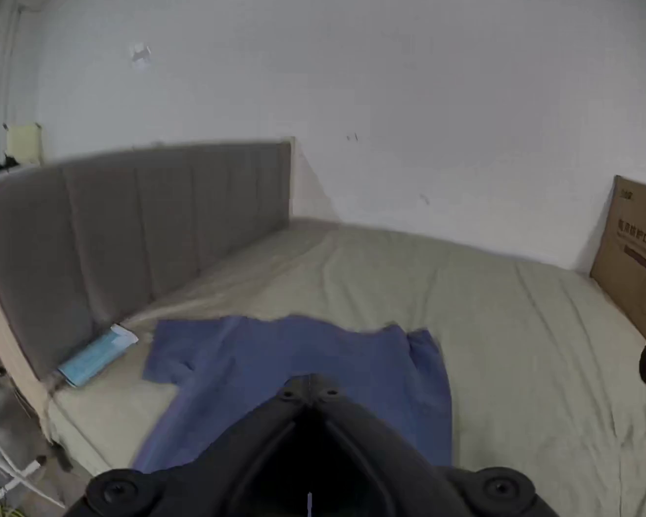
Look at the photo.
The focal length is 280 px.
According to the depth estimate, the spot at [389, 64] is 94.3 cm from the camera.
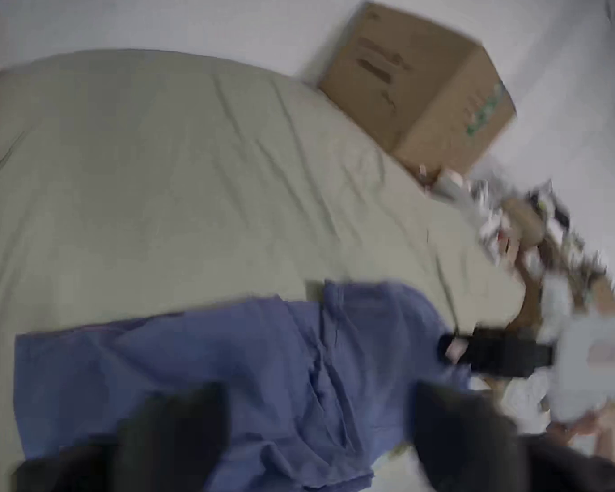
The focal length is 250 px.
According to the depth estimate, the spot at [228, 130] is 39.8 cm from the camera.
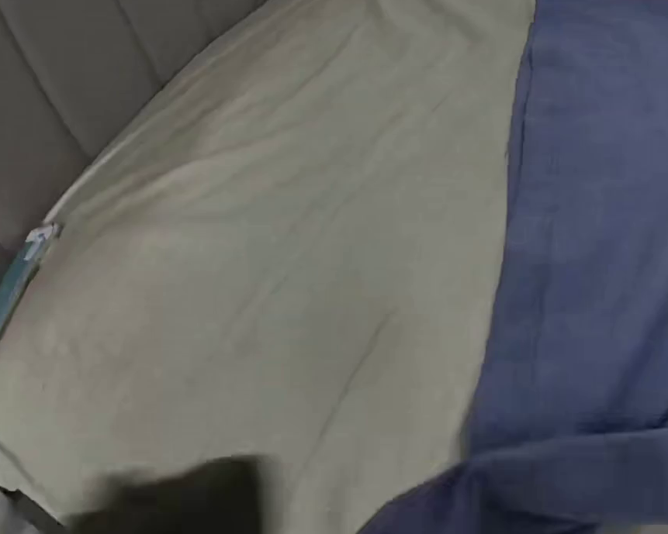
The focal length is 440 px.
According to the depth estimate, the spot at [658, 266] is 14.3 cm from the camera.
